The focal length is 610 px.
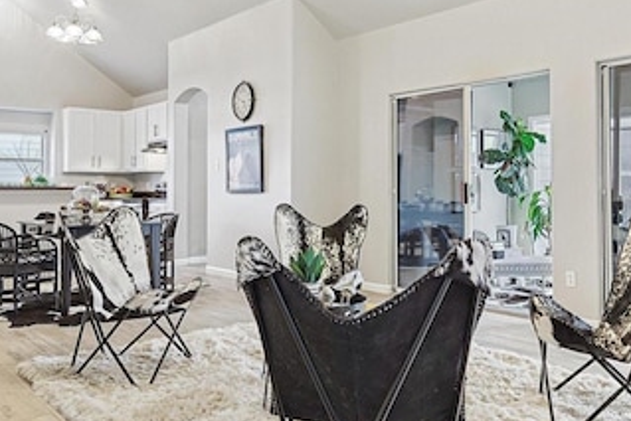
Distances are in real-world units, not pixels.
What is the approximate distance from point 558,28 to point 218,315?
139 inches

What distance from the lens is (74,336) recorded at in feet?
14.3

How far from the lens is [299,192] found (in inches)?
241

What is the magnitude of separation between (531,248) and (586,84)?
2656 millimetres

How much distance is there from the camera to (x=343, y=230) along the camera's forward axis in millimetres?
4291

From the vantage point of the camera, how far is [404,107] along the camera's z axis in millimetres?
6034

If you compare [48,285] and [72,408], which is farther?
[48,285]

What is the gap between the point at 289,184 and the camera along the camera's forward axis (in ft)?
19.9

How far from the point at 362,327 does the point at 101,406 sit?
180 cm

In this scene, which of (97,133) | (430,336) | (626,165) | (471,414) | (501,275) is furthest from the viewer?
(97,133)

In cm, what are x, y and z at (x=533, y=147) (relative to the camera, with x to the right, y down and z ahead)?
(224, -65, 614)

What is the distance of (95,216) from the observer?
531 cm

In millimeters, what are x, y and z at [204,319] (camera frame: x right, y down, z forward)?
(-874, 859, 4864)

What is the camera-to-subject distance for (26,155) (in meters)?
9.78

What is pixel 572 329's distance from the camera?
259cm

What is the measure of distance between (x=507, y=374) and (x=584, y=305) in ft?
4.95

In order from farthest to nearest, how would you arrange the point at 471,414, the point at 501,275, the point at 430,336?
the point at 501,275 → the point at 471,414 → the point at 430,336

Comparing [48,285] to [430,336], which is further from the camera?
[48,285]

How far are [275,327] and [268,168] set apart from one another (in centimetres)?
471

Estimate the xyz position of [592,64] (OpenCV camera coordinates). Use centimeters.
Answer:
(206, -109, 441)

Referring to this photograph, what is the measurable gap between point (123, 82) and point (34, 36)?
56.9 inches

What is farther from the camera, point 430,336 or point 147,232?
point 147,232

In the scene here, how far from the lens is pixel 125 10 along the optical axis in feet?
25.4
